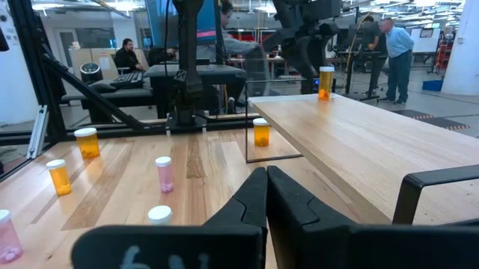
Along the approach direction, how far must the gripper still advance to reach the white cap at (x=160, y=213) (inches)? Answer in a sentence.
The fingertips would draw even with the white cap at (x=160, y=213) after a forward move of 5.4 inches.

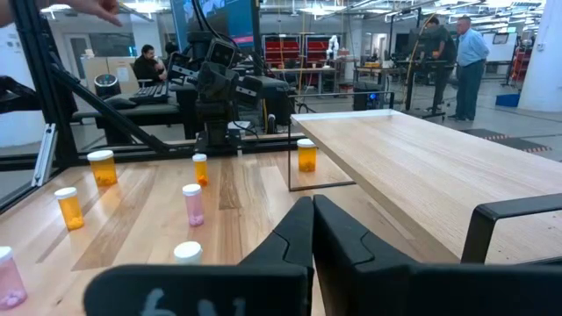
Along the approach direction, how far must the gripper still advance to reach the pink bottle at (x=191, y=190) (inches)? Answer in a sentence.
The fingertips would draw even with the pink bottle at (x=191, y=190) after a forward move of 11.1 inches.

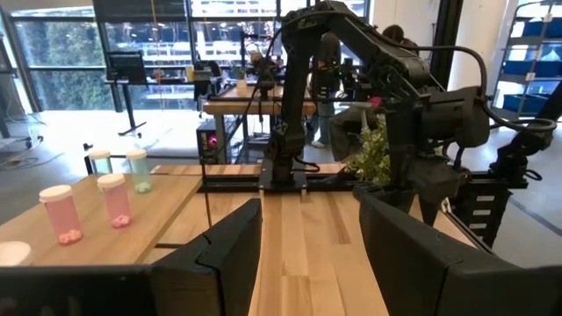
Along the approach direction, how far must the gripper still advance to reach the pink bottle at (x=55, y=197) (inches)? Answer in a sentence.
The fingertips would draw even with the pink bottle at (x=55, y=197) after a forward move of 6.2 inches.

